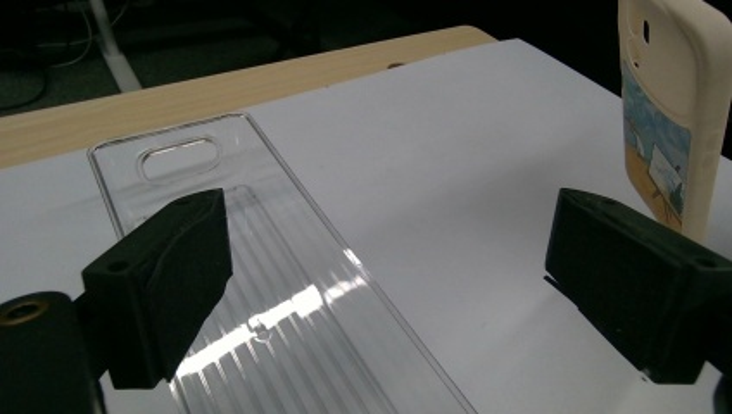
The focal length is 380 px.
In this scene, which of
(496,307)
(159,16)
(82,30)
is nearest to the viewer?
(496,307)

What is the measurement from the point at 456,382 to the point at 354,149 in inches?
8.86

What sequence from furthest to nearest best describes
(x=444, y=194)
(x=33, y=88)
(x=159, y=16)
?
(x=159, y=16)
(x=33, y=88)
(x=444, y=194)

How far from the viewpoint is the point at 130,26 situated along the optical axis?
160.1cm

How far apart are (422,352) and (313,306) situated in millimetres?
79

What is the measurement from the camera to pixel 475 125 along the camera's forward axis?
0.434 m

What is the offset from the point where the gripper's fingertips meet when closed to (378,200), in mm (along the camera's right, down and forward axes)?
(2, -7, 219)

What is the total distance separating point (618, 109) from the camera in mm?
528

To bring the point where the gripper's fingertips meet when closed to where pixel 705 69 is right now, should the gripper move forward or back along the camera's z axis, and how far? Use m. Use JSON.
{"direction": "forward", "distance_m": 0.042}

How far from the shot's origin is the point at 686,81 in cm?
16.6

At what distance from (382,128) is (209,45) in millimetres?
1533

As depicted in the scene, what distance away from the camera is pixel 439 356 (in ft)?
0.815

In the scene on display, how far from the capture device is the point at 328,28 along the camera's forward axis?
1012 mm

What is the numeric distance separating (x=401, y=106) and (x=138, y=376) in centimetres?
40.2

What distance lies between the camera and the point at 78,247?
253mm

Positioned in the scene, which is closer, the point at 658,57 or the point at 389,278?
the point at 658,57

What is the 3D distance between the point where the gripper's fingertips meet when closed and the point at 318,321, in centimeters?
16.1

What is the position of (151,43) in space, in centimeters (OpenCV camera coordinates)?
(-89.3, -68.0, 154.7)

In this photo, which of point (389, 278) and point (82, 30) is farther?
point (82, 30)

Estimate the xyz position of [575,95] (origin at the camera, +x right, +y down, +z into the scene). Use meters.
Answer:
(0.299, -0.158, 0.529)

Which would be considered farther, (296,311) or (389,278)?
(389,278)

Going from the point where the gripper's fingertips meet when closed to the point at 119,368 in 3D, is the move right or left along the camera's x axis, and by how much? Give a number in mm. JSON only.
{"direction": "left", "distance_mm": 54}

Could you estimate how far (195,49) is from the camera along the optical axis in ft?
5.201

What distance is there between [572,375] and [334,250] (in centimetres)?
18.8

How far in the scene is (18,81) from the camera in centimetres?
125.5

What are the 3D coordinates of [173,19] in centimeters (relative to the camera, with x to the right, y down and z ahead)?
(-87.9, -85.8, 170.1)

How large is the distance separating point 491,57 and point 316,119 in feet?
1.060
